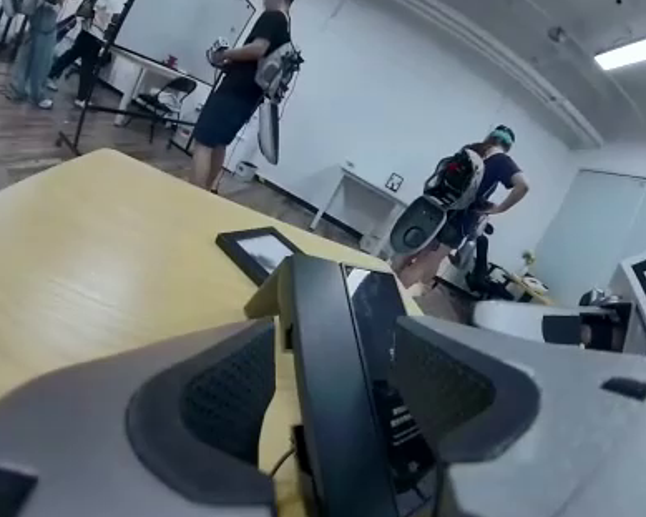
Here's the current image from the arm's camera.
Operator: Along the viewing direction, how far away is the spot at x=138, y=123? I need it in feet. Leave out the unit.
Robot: 7.7
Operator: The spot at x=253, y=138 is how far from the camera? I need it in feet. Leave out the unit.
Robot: 9.0
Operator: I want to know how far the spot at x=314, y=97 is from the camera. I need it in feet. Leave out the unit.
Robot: 8.6
